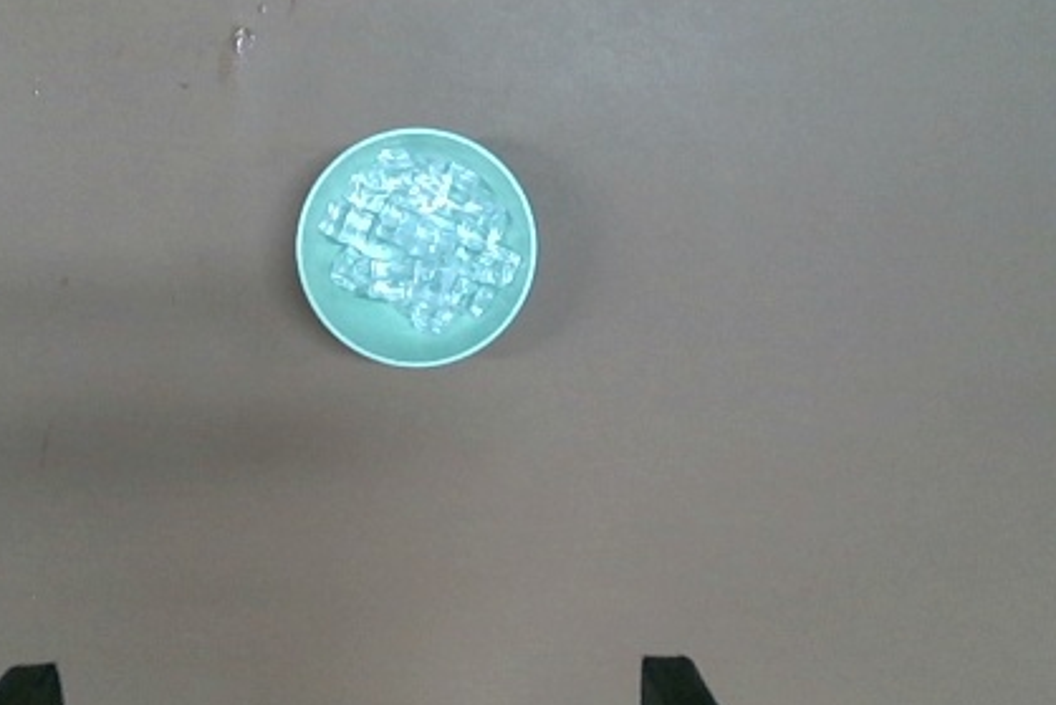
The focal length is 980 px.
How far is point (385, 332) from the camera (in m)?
0.58
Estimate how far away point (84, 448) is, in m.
0.63
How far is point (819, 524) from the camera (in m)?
0.63
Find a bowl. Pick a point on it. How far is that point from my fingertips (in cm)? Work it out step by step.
Where the fingertips would meet: at (353, 676), depth: about 16.4 cm
Bowl: at (370, 327), depth: about 58.3 cm
Forward = object depth - fingertip depth = 58.3 - 16.4 = 41.9 cm
Right of the fingertips: about -1.7 cm
Down from the fingertips: about -5.5 cm
Total distance = sqrt(forward^2 + right^2 + down^2) = sqrt(41.9^2 + (-1.7)^2 + (-5.5)^2) = 42.3 cm
